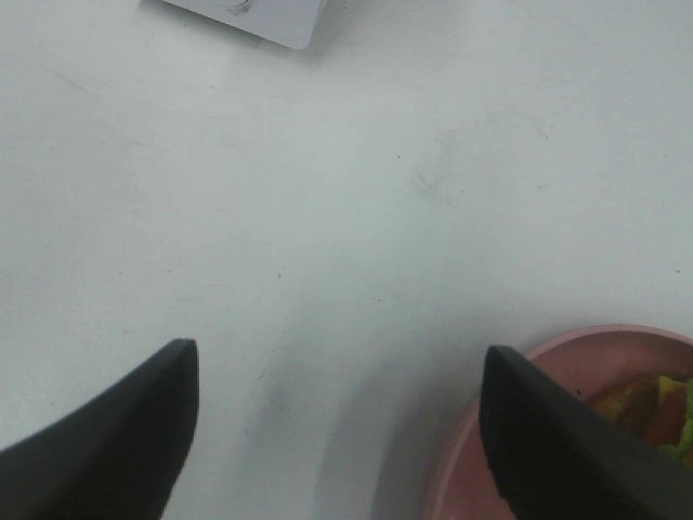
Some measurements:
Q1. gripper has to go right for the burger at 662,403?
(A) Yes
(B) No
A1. A

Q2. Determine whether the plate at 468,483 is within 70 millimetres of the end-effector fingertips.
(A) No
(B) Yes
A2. A

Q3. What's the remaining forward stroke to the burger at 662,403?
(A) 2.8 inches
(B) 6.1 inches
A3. A

